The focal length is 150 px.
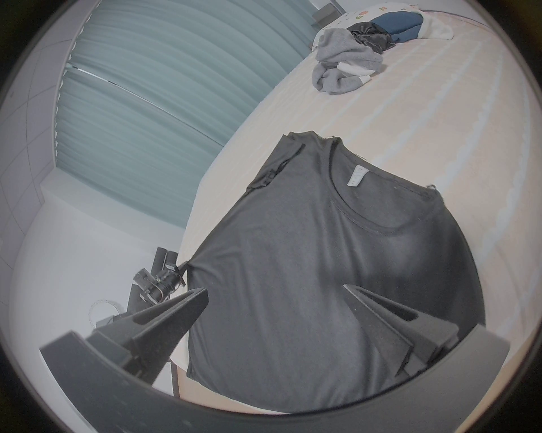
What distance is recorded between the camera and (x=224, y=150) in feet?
3.600

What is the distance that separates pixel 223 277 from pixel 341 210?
0.283 m

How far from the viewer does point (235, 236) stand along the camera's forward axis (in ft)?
1.143

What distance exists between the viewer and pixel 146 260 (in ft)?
5.649

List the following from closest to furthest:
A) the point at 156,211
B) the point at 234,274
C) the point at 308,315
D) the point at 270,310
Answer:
the point at 308,315 → the point at 270,310 → the point at 234,274 → the point at 156,211

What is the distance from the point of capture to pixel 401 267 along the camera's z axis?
0.337ft

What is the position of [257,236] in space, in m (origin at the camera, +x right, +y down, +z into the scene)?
(-0.024, 0.039, 0.282)

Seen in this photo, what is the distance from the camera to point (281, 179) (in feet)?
0.955

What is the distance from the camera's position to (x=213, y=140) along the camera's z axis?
1380 millimetres

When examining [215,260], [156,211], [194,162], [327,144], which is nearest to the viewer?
[327,144]

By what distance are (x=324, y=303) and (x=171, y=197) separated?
7.603 ft

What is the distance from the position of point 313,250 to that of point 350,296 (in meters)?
0.106

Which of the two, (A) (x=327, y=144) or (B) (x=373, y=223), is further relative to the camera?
(A) (x=327, y=144)

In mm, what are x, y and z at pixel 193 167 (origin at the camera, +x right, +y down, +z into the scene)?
(-929, -587, 1589)

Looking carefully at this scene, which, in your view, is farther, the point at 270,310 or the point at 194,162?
the point at 194,162

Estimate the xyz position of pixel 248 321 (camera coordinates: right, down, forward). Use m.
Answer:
(-0.035, 0.172, 0.208)

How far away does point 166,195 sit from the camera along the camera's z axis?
1819 mm

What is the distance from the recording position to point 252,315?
20.9cm

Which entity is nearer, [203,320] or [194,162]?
[203,320]

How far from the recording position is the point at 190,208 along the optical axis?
6.837 ft

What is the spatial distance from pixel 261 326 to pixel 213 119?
5.307ft

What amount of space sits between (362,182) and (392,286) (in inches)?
4.93

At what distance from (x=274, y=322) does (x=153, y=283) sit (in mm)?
453
